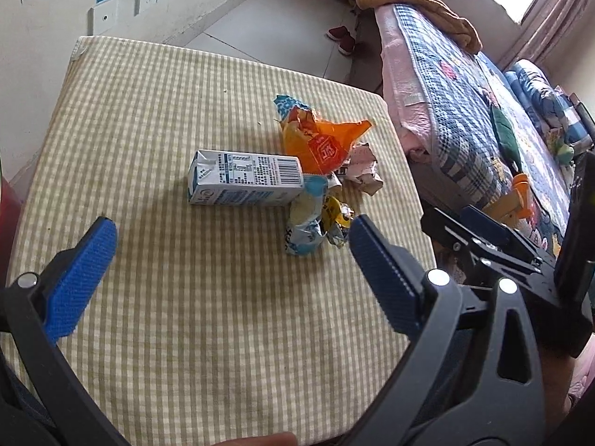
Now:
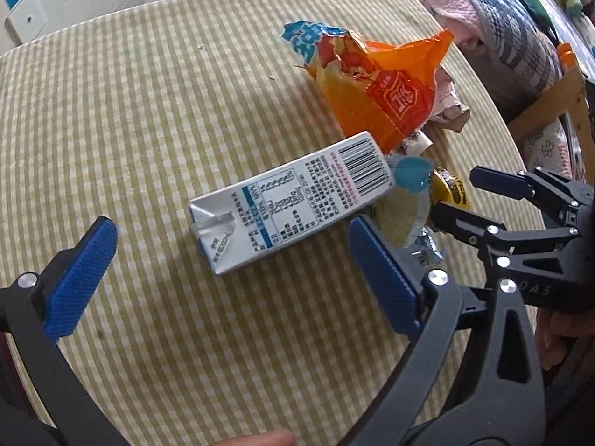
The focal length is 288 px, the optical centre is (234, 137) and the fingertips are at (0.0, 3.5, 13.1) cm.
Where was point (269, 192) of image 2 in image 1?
[236, 160]
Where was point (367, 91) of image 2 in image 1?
[308, 143]
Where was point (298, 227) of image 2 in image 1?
[244, 181]
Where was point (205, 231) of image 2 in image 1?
[200, 164]
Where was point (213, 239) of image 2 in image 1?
[202, 169]
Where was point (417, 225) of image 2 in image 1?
[312, 217]
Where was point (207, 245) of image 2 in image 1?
[199, 170]
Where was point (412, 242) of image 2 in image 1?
[306, 224]
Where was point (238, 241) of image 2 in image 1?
[214, 174]
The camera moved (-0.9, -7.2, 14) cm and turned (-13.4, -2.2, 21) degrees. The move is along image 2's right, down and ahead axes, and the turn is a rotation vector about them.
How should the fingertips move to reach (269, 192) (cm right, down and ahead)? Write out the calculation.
In image 1: (236, 160)
Lens distortion: small
Corrected for the turn = (236, 160) rotated by (13.4, 2.2, -21) degrees = (243, 89)
Parallax in y = 89 - 192 = -103 px
Pixels from centre = 89 - 137 = -48 px
Depth = (focal length * move down - pixels from centre * move ahead) / parallax = (288 * (-7.2) - (-48) * 14) / (-103) = (-2073.6 - (-672)) / (-103) = -1401.6 / (-103) = 13.6 cm
Right of the camera = (x - centre x) * depth / focal length = (269 - 234) * 13.6 / 288 = 1.7 cm
Down from the camera = (y - centre y) * depth / focal length = (192 - 137) * 13.6 / 288 = 2.6 cm
Offset = (right, down, depth) - fingertips = (1.7, 2.6, 13.6) - (0.0, 3.5, 13.1) = (1.7, -0.9, 0.5) cm
Between the fingers? maybe
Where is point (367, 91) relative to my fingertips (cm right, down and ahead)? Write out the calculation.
In image 1: (308, 143)
Lens distortion: too large to triangulate
Depth by eye ≈ 18.1 cm
Right of the camera ≈ 9.2 cm
Down from the camera ≈ -3.1 cm
Offset = (right, down, depth) - fingertips = (9.2, -3.1, 18.1) - (0.0, 3.5, 13.1) = (9.2, -6.6, 5.0) cm
Between the fingers? no
